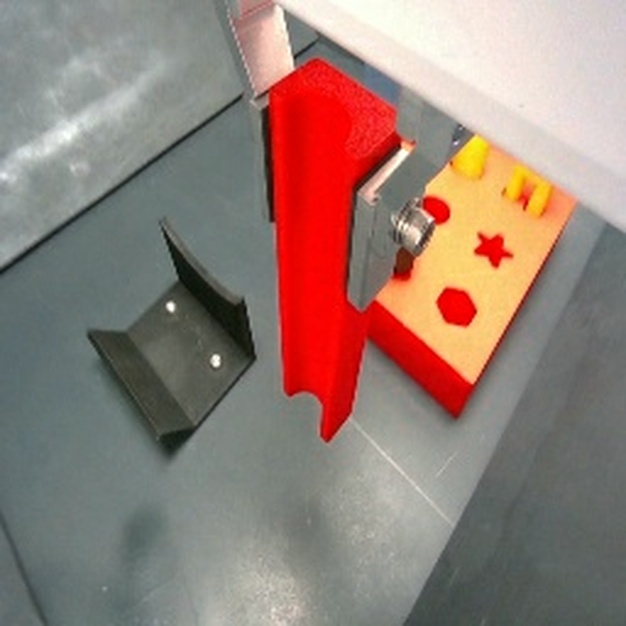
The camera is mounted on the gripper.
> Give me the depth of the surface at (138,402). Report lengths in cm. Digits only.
32.4
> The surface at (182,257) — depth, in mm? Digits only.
377
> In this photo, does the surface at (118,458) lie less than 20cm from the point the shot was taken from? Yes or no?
no
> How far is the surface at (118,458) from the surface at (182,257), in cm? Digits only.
15.1
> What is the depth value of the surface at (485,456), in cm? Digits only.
32.9
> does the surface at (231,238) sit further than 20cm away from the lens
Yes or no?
yes
